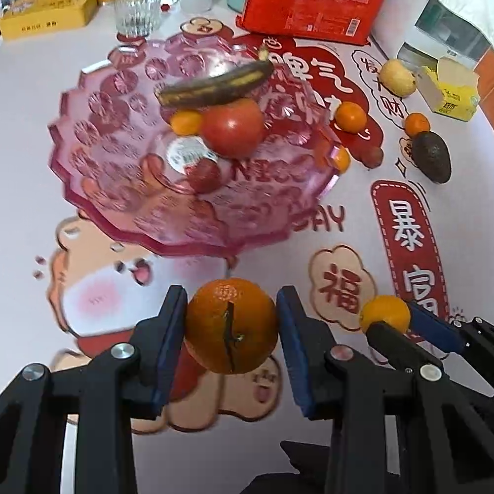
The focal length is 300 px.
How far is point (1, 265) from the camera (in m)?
0.24
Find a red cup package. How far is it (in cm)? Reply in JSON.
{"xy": [320, 2], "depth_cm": 41.1}
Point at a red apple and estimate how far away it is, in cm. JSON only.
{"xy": [232, 126], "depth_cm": 28.1}
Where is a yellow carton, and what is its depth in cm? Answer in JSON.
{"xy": [448, 89], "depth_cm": 44.0}
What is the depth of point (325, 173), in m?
0.26
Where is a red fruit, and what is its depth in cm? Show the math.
Pixel: (203, 175)
Endpoints: (189, 185), (219, 168)
Size in the image = √((219 − 189)² + (185 − 168)²) = 34 px
Actual size ≈ 3.4 cm
Distance from the camera = focal length × actual size / size in the image = 300 × 3.4 / 34 = 30.0 cm
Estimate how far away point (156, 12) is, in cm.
41.0
